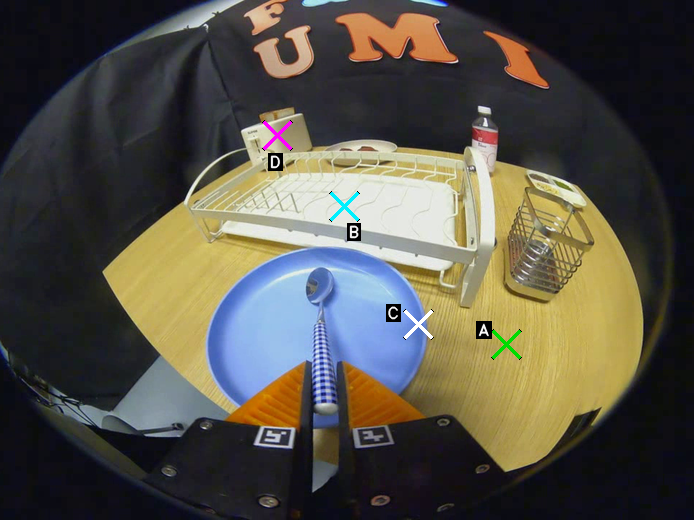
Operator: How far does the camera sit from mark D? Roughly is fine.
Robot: The camera is 0.50m from mark D.
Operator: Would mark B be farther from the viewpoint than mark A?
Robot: Yes.
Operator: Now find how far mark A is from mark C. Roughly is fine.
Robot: Around 0.09m.
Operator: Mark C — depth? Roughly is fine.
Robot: 0.18m.
